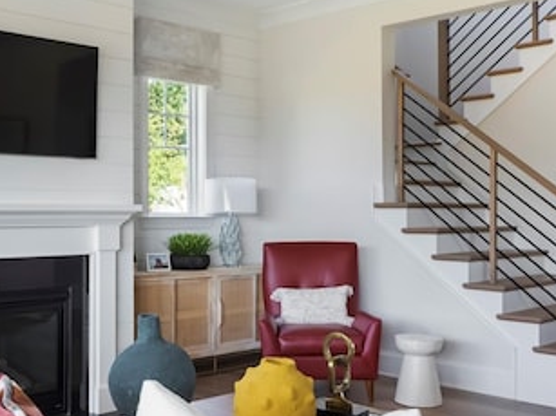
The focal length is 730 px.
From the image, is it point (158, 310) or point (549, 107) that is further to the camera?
point (549, 107)

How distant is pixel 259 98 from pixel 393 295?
2.05m

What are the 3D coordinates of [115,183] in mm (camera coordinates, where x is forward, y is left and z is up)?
(4494, 1027, 154)

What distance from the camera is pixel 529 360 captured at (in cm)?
476

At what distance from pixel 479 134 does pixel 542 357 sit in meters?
1.57

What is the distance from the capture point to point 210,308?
526 centimetres

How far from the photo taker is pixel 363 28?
18.2 ft

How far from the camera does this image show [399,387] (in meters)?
4.73

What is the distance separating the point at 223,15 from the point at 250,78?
0.59m

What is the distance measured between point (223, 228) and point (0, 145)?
7.38 feet

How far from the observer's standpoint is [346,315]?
5010 millimetres

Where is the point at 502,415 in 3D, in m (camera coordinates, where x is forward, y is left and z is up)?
(4.43, -1.32, -1.23)

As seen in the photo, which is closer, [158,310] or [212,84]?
[158,310]

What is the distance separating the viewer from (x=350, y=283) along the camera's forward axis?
5.22 m

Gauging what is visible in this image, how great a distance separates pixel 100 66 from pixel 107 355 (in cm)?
177

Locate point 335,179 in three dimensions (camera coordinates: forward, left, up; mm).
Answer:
(5747, -448, 221)

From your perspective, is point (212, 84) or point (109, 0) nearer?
point (109, 0)

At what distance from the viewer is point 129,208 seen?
444 cm

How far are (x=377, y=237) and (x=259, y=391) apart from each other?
3.23 meters

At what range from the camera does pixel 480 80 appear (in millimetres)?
6650

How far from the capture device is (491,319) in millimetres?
4972
